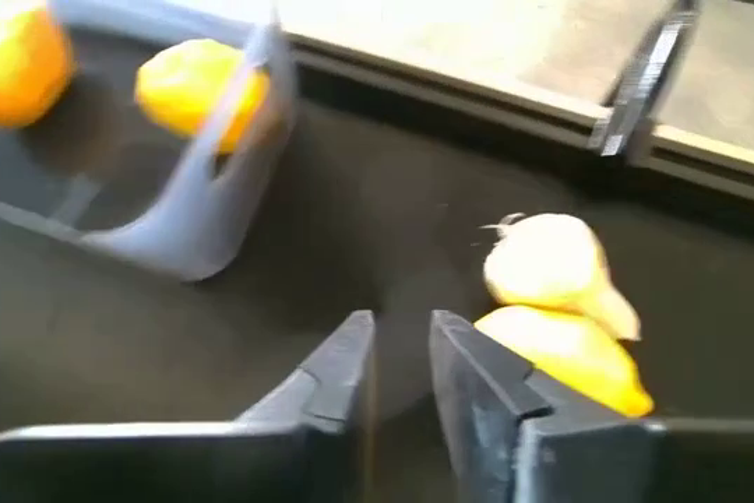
Would the hand remain short of the yellow lemon at column 3, row 55 following a 70 mm forward move along its axis? Answer yes or no.
yes

Determine the vertical component, in the gripper camera image, of the yellow lemon at column 3, row 55's offset from the gripper's pointing line.
In gripper coordinates, the vertical delta from the gripper's pointing axis to the yellow lemon at column 3, row 55 is 70 mm up.

Which way should I jog the tool to line it up with the yellow lemon at column 3, row 55, left or right?
Measured against the claw, the yellow lemon at column 3, row 55 lies left.

